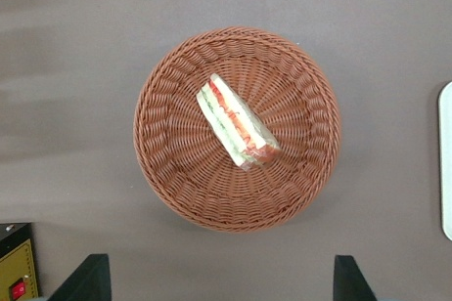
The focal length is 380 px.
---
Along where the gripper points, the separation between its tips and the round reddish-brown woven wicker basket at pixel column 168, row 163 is 41cm.
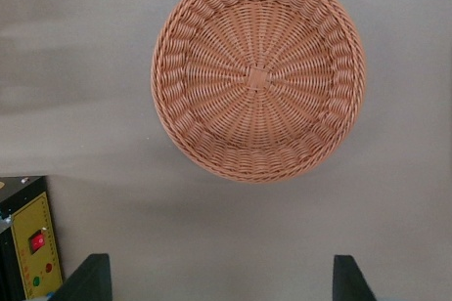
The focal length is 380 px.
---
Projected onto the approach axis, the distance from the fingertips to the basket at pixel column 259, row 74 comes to 41cm.
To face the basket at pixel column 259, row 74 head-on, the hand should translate 2cm to the right and 8cm up.
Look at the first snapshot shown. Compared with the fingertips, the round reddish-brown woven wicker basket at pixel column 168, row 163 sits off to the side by 11cm to the left.
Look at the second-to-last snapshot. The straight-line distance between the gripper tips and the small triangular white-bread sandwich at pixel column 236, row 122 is 33cm.
